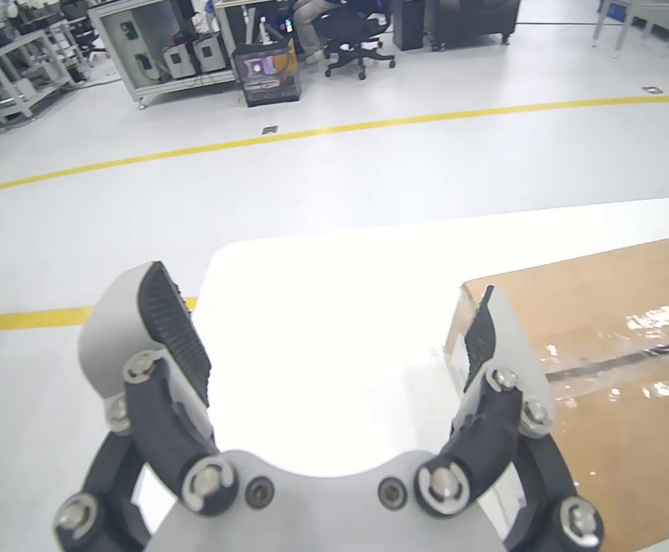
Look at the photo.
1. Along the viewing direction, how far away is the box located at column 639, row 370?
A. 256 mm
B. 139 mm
A
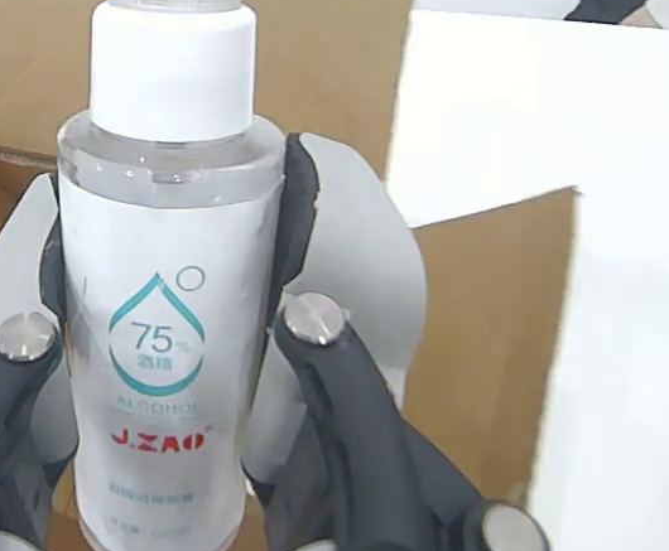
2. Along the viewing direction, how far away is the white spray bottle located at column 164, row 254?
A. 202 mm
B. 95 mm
B
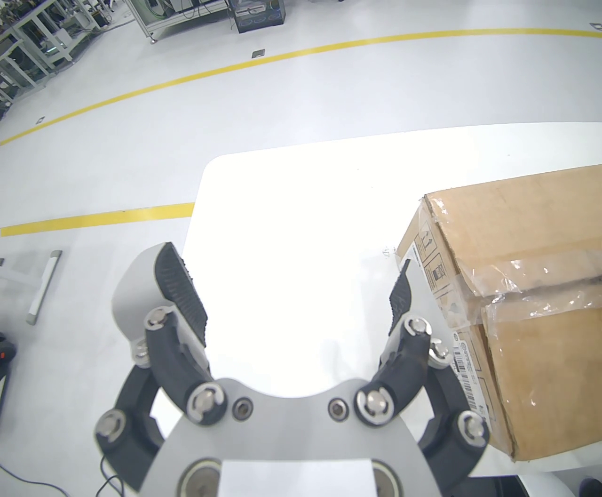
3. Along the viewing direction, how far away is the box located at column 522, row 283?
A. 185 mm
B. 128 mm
A
